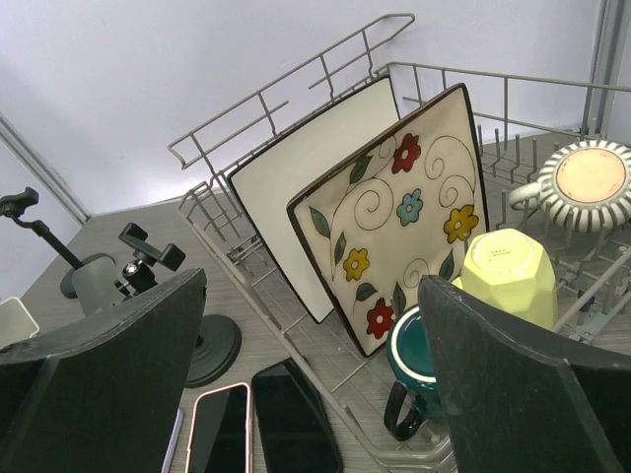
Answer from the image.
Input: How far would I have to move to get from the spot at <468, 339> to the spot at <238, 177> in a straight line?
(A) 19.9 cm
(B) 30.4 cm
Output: B
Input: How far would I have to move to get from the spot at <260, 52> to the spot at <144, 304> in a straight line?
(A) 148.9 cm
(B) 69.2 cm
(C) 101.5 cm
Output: B
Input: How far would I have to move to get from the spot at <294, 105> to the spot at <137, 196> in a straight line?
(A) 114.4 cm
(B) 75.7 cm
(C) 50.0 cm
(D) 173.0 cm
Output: C
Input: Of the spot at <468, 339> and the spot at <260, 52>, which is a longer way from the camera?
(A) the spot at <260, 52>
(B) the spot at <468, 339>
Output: A
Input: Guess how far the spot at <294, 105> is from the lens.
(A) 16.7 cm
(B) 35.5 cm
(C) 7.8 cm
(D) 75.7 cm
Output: D
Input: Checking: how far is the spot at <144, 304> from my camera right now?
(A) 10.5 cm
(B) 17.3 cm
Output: A
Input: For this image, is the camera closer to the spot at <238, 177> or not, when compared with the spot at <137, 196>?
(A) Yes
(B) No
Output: A
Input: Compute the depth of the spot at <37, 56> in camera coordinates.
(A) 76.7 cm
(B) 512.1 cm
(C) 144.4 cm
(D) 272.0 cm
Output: A
